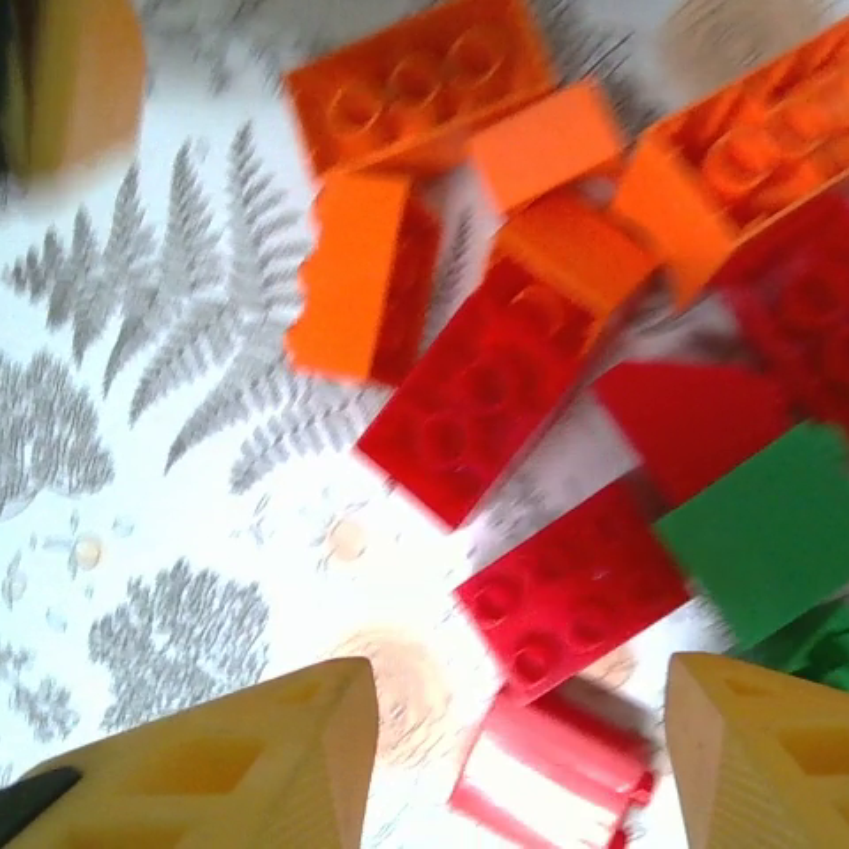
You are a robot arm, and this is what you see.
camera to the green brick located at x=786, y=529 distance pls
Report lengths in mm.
Depth: 140 mm.
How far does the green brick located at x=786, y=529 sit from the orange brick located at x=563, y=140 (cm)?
Roughly 9.6 cm.
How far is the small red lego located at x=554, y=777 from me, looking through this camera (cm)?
Estimated at 16.8 cm.
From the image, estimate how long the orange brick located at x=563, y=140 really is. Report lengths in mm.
About 31 mm, I think.
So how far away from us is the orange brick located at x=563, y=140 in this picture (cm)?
The depth is 15.2 cm.
